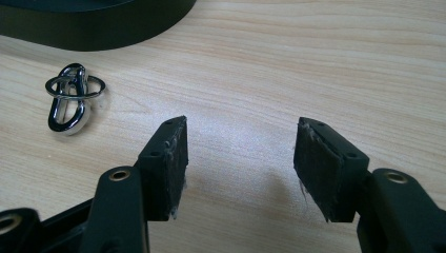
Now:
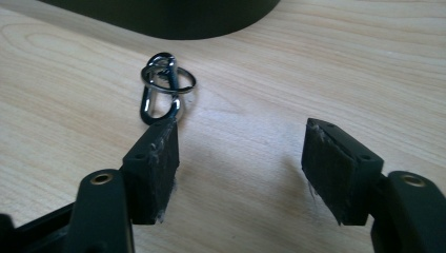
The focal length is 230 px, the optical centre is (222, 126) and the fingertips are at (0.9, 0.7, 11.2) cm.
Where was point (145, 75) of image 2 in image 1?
[54, 85]
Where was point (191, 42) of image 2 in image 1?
[105, 52]
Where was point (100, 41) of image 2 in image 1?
[15, 58]
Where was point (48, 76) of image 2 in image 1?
out of view
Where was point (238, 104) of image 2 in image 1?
[145, 104]
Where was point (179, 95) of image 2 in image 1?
[85, 101]
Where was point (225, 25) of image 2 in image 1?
[139, 34]
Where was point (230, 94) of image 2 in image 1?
[139, 96]
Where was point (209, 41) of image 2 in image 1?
[122, 50]
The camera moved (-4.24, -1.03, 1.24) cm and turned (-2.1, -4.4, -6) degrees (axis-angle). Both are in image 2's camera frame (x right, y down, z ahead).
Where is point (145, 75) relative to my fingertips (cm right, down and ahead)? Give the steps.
In image 1: (54, 85)
Lens distortion: small
Corrected for the turn = (54, 85) rotated by (2.1, 4.4, 6) degrees = (84, 63)
Shift in x = 84 − 145 = -61 px
Pixels from centre = 84 − 222 = -138 px
Depth = (focal length × move right − pixels from centre × move ahead) ÷ shift = (230 × (-4.24) − (-138) × 1.24) ÷ (-61) = (-975.2 − (-171.12)) ÷ (-61) = -804.08 ÷ (-61) = 13.2 cm
Right of the camera = (x − centre x) × depth ÷ focal length = (145 − 222) × 13.2 ÷ 230 = -4.4 cm
Down from the camera = (y − centre y) × depth ÷ focal length = (75 − 126) × 13.2 ÷ 230 = -2.9 cm
From the fingertips = (right, down, depth) − fingertips = (-4.4, -2.9, 13.2) − (0.9, 0.7, 11.2) = (-5.3, -3.6, 2.0) cm
Between the fingers? no
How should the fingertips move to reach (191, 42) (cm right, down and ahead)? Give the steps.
In image 1: (105, 52)
Lens distortion: small
Corrected for the turn = (105, 52) rotated by (2.1, 4.4, 6) degrees = (134, 35)
Shift in x = 134 − 191 = -57 px
Pixels from centre = 134 − 222 = -88 px
Depth = (focal length × move right − pixels from centre × move ahead) ÷ shift = (230 × (-4.24) − (-88) × 1.24) ÷ (-57) = (-975.2 − (-109.12)) ÷ (-57) = -866.08 ÷ (-57) = 15.2 cm
Right of the camera = (x − centre x) × depth ÷ focal length = (191 − 222) × 15.2 ÷ 230 = -2.0 cm
Down from the camera = (y − centre y) × depth ÷ focal length = (42 − 126) × 15.2 ÷ 230 = -5.6 cm
From the fingertips = (right, down, depth) − fingertips = (-2.0, -5.6, 15.2) − (0.9, 0.7, 11.2) = (-2.9, -6.3, 4.0) cm
Between the fingers? no
